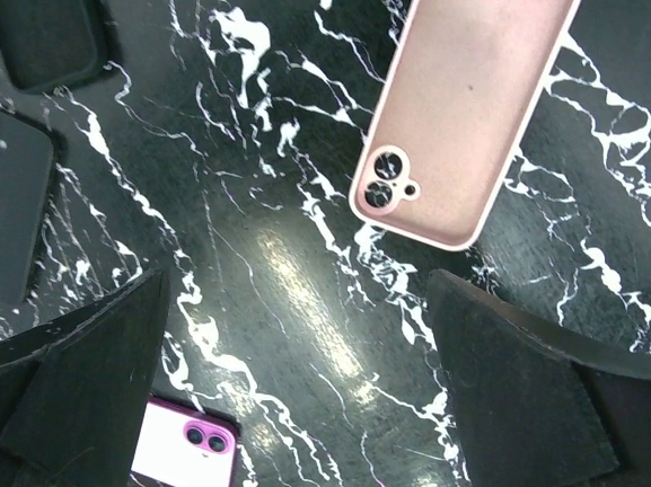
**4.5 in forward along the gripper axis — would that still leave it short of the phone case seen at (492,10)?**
yep

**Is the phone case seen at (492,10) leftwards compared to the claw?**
nope

